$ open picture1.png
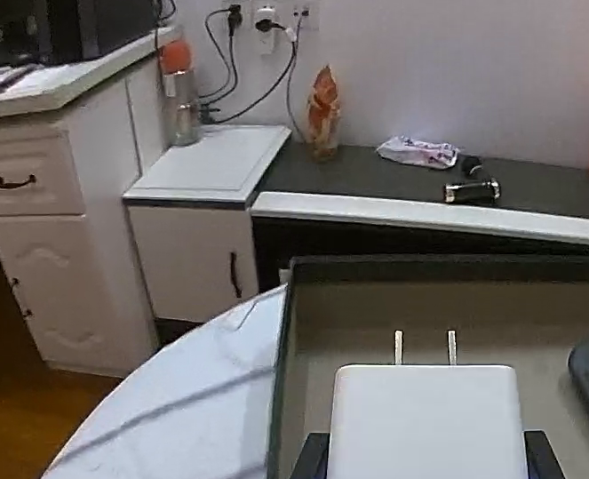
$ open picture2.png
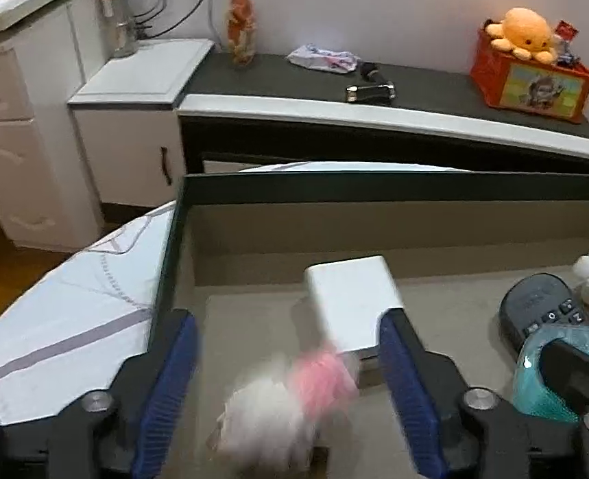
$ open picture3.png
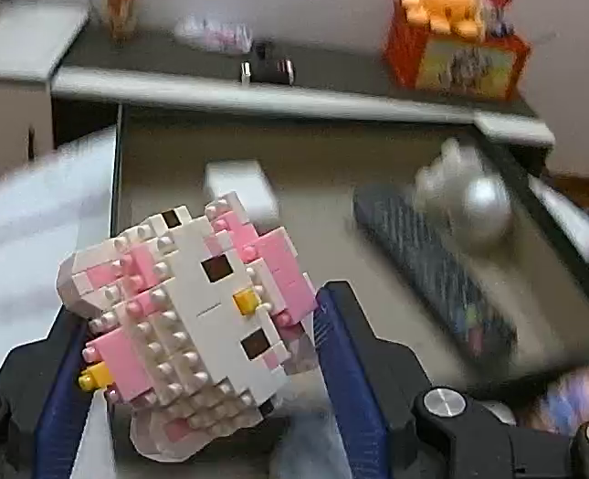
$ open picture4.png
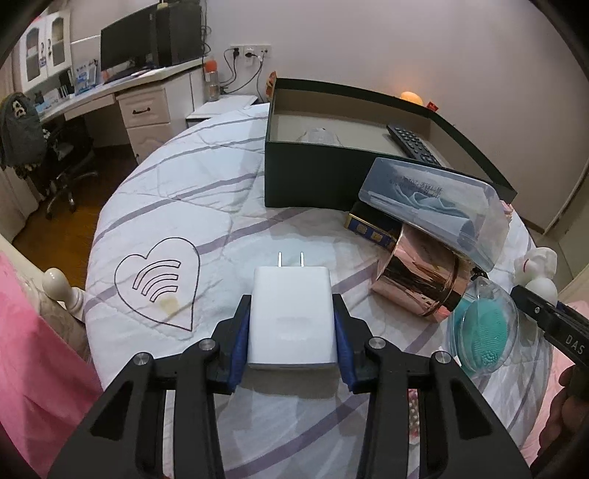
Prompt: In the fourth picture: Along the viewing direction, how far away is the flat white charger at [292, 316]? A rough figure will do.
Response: 4 inches

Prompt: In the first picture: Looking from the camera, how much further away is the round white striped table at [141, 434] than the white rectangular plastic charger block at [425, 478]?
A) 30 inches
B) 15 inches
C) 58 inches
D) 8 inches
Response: D

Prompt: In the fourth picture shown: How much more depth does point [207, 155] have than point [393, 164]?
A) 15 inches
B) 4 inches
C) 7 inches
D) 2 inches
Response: B

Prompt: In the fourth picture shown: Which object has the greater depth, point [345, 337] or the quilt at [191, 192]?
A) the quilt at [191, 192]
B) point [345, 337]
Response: A

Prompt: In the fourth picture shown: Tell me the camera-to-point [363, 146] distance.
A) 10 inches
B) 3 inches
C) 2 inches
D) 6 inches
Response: A

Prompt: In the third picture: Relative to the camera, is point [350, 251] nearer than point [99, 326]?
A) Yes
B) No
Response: B

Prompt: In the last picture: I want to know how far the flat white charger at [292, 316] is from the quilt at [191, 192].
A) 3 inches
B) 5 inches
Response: B

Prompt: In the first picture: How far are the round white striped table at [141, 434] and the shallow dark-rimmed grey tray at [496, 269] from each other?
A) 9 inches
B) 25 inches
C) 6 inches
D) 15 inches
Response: A

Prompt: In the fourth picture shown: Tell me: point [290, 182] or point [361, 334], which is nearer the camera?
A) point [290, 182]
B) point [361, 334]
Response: B

